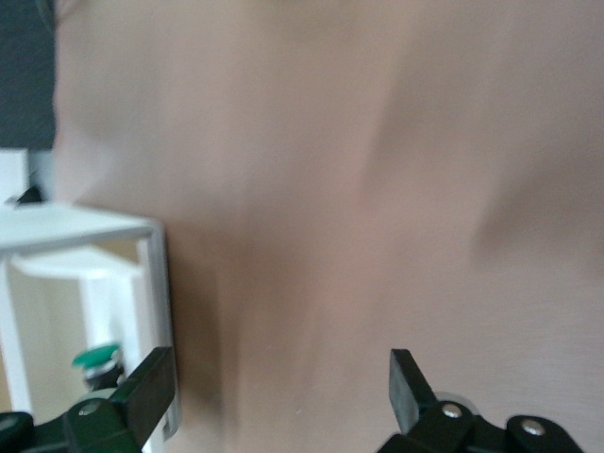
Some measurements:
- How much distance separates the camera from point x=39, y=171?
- 814 mm.
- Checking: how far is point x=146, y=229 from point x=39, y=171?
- 598 mm.
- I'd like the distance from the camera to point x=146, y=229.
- 409 mm.
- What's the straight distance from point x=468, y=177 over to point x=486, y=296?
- 64 mm.
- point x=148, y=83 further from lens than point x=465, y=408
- Yes.
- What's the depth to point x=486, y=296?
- 193 mm.
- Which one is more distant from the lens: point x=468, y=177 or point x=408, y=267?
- Point x=408, y=267.
